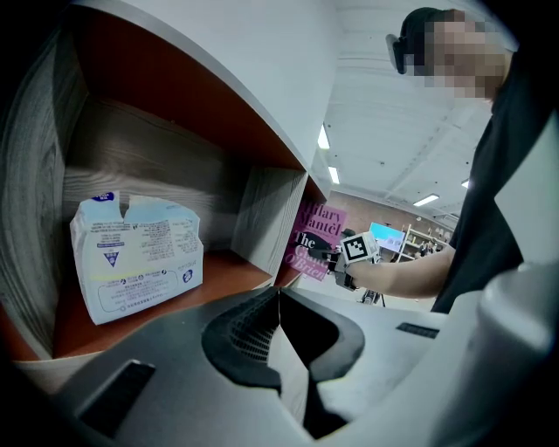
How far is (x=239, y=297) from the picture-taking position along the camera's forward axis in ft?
0.28

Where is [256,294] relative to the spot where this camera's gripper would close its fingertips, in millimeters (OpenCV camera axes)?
(-26, 1, -17)

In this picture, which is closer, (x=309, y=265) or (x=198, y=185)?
(x=198, y=185)

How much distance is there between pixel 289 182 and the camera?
23.3 cm

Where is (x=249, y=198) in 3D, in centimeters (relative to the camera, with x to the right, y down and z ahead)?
(-6.4, -5.4, 27.6)

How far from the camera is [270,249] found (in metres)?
0.25

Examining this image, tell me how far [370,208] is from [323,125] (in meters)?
3.87

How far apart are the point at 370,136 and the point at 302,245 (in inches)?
101.63

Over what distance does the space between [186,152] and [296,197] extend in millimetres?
193

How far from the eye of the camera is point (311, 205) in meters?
0.45

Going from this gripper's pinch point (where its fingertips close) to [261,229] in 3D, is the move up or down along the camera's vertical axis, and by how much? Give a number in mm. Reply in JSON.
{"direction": "up", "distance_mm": 43}

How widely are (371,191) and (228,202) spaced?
510.7cm

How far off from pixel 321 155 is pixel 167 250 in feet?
11.59

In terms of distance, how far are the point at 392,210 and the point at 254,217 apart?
549.0 centimetres

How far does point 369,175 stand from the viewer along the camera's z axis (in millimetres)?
3236

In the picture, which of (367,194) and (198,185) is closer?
(198,185)

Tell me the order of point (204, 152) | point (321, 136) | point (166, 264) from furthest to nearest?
point (321, 136)
point (204, 152)
point (166, 264)

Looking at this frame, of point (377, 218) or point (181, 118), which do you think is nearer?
point (181, 118)

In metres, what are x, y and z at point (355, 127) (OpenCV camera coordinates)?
(1.274, -1.617, 1.725)

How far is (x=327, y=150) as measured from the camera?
2.84 metres

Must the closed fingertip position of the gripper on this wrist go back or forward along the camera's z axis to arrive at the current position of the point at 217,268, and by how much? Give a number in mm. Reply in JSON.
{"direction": "forward", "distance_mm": 97}

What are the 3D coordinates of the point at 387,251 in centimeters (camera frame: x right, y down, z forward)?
(379.8, 98.9, 384.0)

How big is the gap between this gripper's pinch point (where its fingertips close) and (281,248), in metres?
0.13

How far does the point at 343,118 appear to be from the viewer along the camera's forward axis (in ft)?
5.40

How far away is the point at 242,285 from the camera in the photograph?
0.618ft

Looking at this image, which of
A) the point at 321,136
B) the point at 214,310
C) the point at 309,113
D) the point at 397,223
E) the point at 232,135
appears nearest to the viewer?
the point at 214,310

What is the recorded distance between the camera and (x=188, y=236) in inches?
5.21
